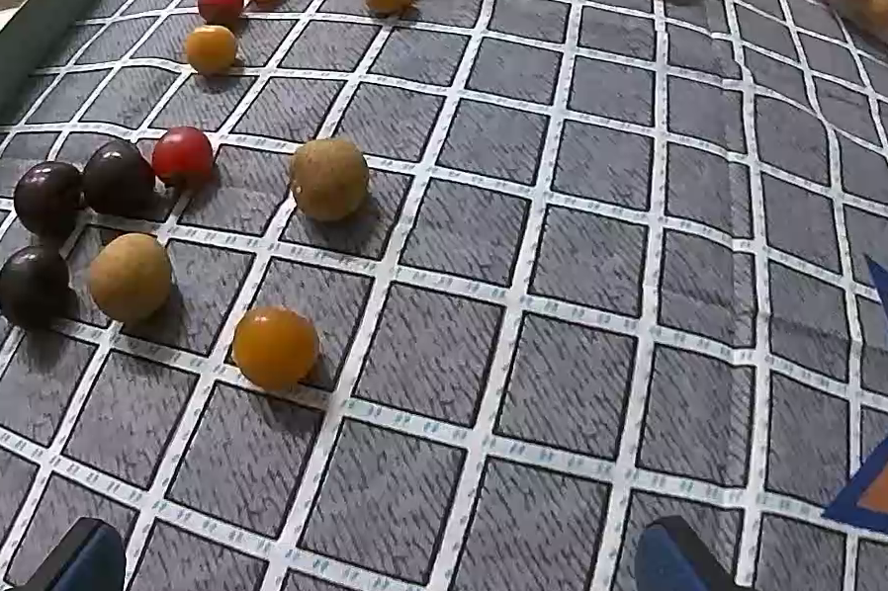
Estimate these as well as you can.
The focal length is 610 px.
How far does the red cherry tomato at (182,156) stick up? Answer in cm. It's 1.7 cm tall.
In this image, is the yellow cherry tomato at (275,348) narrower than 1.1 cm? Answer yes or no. no
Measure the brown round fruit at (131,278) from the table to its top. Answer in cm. It stands 2.2 cm high.
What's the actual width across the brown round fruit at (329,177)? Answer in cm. Just about 2.4 cm.
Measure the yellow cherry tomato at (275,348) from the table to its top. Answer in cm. I'd say 1.8 cm.
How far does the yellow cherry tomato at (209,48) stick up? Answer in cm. It stands 1.6 cm high.
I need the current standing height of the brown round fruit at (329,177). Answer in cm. I'd say 2.0 cm.
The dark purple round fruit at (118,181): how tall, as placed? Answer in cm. It stands 1.9 cm high.
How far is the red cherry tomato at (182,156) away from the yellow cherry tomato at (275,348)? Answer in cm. ~8.6 cm
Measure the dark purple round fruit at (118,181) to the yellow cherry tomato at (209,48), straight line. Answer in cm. Straight line: 7.6 cm.
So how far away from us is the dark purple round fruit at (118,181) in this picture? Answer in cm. Roughly 19.2 cm from the viewpoint.
